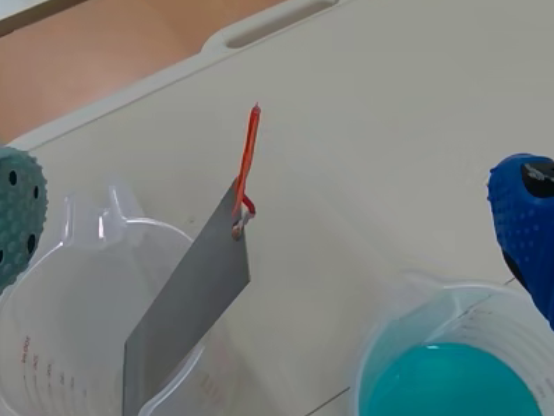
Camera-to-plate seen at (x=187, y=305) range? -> approximately 0.215 m
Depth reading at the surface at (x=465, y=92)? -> approximately 0.362 m
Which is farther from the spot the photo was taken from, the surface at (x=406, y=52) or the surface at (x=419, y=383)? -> the surface at (x=406, y=52)
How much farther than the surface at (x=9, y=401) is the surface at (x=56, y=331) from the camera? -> approximately 0.048 m
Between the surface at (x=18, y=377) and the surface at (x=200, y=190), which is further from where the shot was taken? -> the surface at (x=200, y=190)
